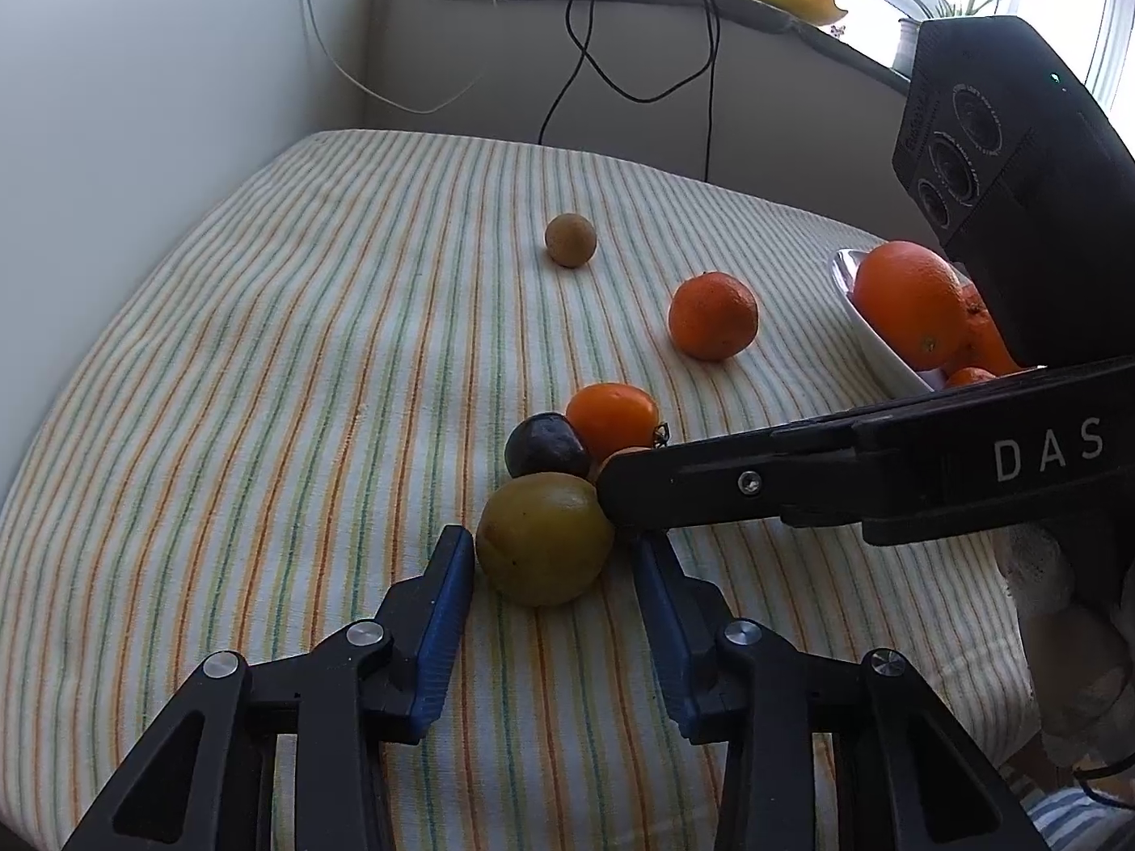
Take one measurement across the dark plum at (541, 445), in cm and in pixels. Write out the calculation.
Real size ≈ 2.0 cm
Endpoints: (505, 445), (582, 445)
Apparent size = 582 − 505 = 77 px
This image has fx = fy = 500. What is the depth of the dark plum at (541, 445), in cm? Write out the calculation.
Depth = focal length × real size / apparent size = 500 × 2.0 / 77 = 13.0 cm
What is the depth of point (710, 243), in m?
0.274
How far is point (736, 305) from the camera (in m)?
0.179
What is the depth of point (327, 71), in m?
0.330
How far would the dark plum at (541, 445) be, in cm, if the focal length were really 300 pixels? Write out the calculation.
Depth = focal length × real size / apparent size = 300 × 2.0 / 77 = 7.8 cm
